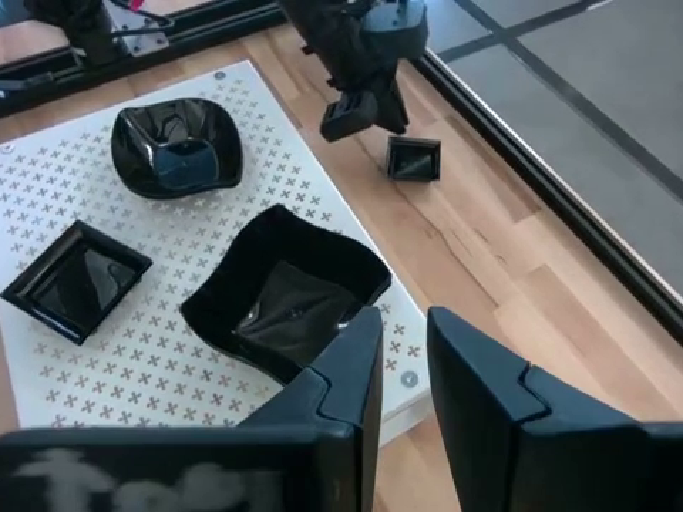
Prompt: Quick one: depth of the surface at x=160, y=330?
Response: 11.4 in

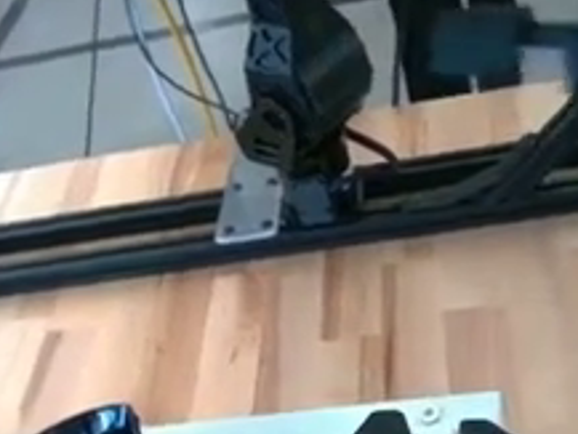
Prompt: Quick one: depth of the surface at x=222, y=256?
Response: 27.0 in

